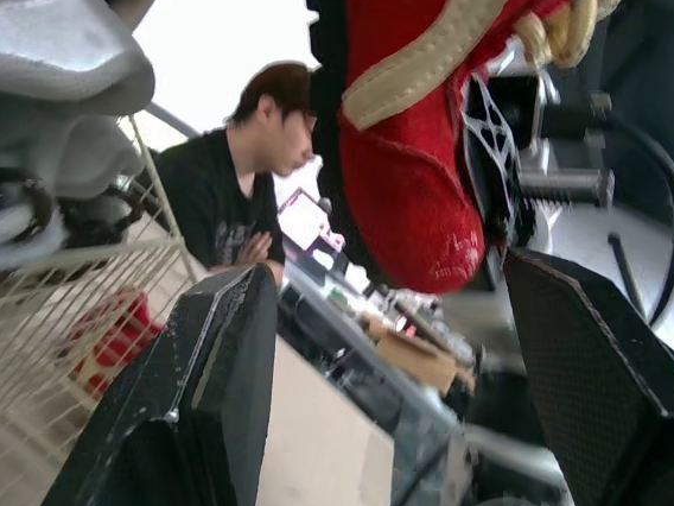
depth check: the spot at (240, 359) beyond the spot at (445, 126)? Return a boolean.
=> false
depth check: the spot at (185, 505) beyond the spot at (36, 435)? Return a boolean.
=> false
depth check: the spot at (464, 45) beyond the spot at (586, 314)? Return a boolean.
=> true
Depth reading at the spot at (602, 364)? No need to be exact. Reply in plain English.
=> Roughly 7 centimeters from the viewpoint.
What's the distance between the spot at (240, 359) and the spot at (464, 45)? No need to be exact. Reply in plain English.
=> It's about 8 centimeters.
